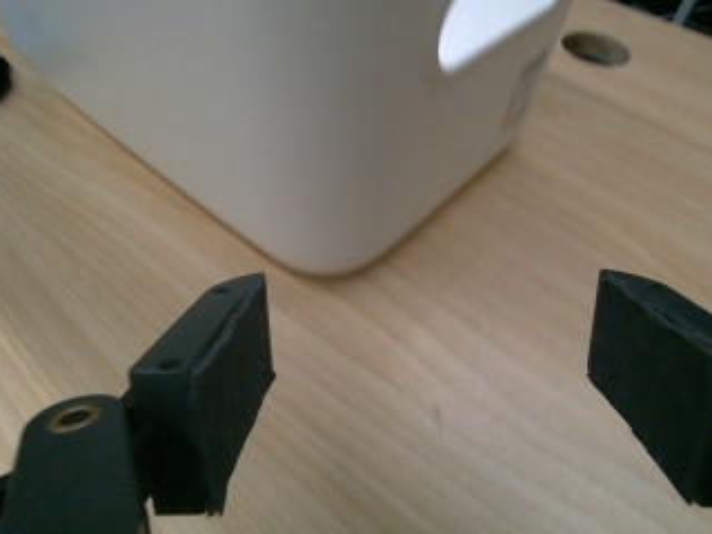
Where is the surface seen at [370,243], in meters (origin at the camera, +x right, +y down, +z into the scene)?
(0.006, -0.009, 0.193)

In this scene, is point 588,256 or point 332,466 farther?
point 588,256

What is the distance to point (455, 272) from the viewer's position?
8.28 inches

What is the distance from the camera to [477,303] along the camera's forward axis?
20.1 cm

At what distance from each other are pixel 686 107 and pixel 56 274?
1.173ft

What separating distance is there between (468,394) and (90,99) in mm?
220

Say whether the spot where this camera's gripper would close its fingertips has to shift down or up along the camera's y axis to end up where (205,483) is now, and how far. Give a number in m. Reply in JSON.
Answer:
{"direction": "down", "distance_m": 0.025}

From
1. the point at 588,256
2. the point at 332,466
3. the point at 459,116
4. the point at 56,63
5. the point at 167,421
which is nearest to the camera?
the point at 167,421

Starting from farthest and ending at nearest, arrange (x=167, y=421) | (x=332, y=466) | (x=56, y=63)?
(x=56, y=63)
(x=332, y=466)
(x=167, y=421)

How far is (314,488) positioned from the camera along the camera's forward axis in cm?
15.7

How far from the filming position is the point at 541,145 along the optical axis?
26.4 centimetres

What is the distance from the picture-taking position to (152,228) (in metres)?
0.220

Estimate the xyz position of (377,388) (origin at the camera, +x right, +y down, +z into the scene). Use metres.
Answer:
(0.008, 0.045, 0.178)

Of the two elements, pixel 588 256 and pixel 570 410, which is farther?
pixel 588 256

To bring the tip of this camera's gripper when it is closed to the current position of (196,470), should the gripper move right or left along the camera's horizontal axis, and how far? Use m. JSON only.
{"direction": "left", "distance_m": 0.040}

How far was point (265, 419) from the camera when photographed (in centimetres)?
17.0

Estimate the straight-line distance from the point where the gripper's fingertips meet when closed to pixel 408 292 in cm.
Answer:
9.2

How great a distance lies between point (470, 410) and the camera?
17.3cm

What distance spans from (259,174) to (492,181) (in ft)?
0.425

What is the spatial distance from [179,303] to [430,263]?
0.105m

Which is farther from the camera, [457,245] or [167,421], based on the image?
[457,245]

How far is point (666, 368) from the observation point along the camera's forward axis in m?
0.075

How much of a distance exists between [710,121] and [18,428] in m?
0.379

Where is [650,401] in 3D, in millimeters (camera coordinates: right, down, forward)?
(51, 23, 79)

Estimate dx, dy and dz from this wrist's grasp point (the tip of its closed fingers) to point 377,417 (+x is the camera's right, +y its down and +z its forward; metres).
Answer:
(-0.009, 0.047, 0.060)

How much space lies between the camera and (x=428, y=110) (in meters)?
0.163

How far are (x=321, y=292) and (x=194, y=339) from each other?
127 mm
